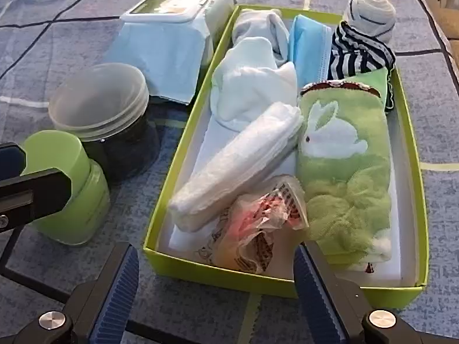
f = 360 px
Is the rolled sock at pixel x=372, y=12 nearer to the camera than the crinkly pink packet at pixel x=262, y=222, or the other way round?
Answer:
The crinkly pink packet.
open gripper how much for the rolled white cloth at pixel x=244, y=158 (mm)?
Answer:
29 mm.
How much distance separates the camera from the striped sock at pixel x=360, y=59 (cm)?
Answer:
26.4 cm.
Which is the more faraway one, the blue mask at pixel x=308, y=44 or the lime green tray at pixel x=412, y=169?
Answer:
The blue mask.
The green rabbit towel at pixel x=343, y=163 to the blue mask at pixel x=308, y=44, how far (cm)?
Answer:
11.9 cm.
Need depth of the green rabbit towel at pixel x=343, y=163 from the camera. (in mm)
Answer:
196 mm.
